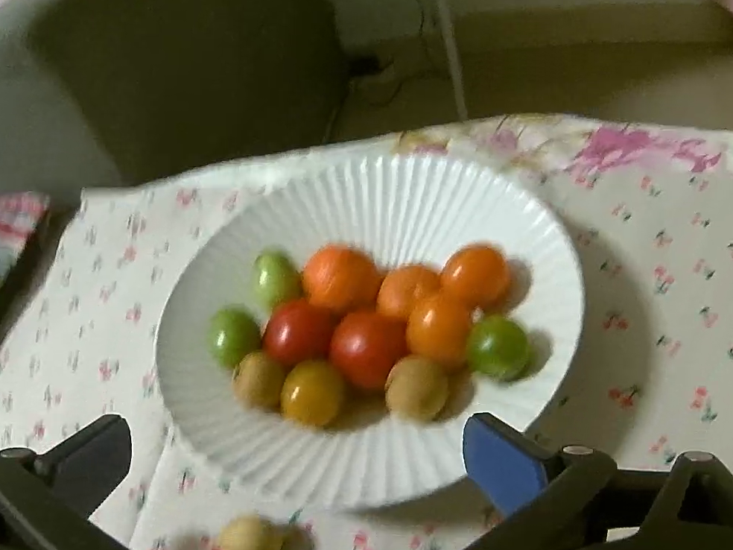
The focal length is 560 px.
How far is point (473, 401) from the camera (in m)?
0.225
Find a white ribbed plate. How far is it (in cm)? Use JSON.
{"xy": [398, 206], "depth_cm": 31.7}
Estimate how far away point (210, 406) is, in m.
0.258
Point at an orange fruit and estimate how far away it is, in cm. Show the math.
Pixel: (477, 277)
Edge pixels: (451, 257), (505, 294)
Apparent size = sqrt((505 - 451)^2 + (294 - 257)^2) = 65 px
Real size: about 3.0 cm
Depth = focal length * real size / apparent size = 560 * 3.0 / 65 = 25.8 cm
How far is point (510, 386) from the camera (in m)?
0.216
